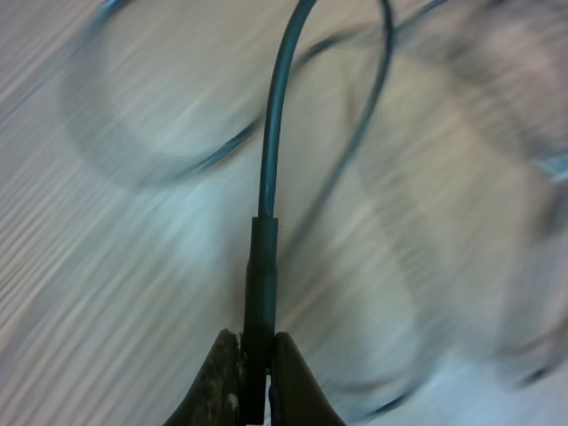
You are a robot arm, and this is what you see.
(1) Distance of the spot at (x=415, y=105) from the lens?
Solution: ~25.7 centimeters
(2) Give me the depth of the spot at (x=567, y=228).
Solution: ~26.8 centimeters
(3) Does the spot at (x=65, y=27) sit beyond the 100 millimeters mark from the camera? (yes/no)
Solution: Yes
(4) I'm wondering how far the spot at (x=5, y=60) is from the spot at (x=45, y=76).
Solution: ~2.5 centimeters
